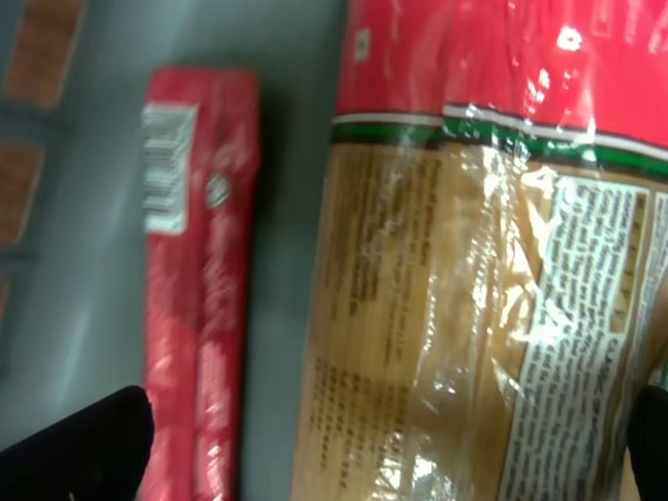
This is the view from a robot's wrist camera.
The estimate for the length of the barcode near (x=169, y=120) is 3 centimeters.
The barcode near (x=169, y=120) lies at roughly 11 centimeters from the camera.
